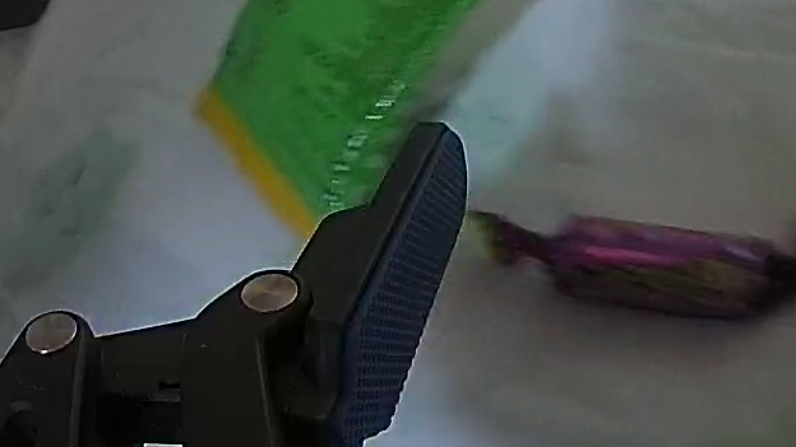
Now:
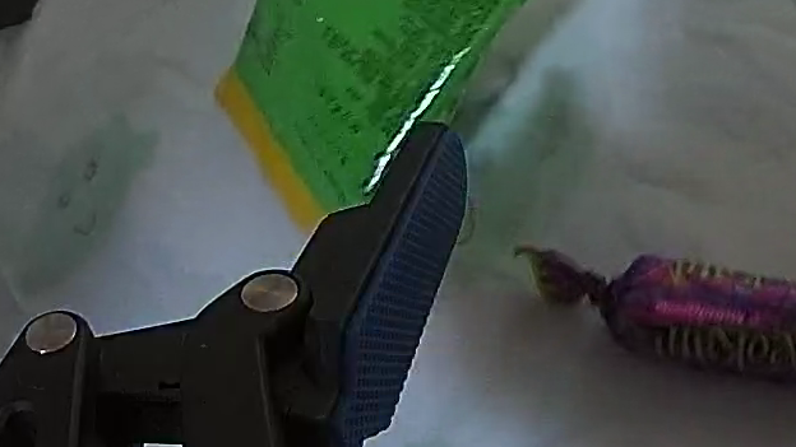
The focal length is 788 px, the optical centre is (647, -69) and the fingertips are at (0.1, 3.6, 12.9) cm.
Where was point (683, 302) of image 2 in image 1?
[613, 250]
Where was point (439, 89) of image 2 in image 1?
[402, 83]
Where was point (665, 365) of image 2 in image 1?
[598, 304]
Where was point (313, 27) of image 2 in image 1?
[289, 39]
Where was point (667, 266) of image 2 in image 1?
[598, 223]
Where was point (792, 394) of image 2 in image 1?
[710, 326]
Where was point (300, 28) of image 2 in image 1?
[277, 41]
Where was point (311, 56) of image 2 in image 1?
[288, 63]
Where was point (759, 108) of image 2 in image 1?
[670, 99]
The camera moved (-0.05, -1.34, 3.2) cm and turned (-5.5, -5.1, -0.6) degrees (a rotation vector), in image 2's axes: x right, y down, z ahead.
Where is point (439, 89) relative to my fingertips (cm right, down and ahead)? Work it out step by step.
Same point in image 1: (402, 83)
Lens distortion: small
Corrected for the turn = (402, 83) rotated by (5.5, 5.1, 0.6) degrees = (479, 1)
Disparity in y = 1 - 89 = -88 px
Pixels from centre = 1 - (-69) = 70 px
Depth = (focal length * move down - pixels from centre * move ahead) / disparity = (788 * (-1.34) - 70 * 3.2) / (-88) = (-1055.92 - 224) / (-88) = -1279.92 / (-88) = 14.5 cm
Right of the camera ~ -4.0 cm
Down from the camera ~ 3.0 cm
Offset = (right, down, depth) - fingertips = (-4.0, 3.0, 14.5) - (0.1, 3.6, 12.9) = (-4.1, -0.6, 1.6) cm
Between the fingers? no
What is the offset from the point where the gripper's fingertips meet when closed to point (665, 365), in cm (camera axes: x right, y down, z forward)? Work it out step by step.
Same point in image 1: (598, 304)
Lens distortion: too large to triangulate
Depth by eye ~ 12.2 cm
Right of the camera ~ 0.3 cm
Down from the camera ~ 7.5 cm
Offset = (right, down, depth) - fingertips = (0.3, 7.5, 12.2) - (0.1, 3.6, 12.9) = (0.2, 3.9, -0.7) cm
Between the fingers? no
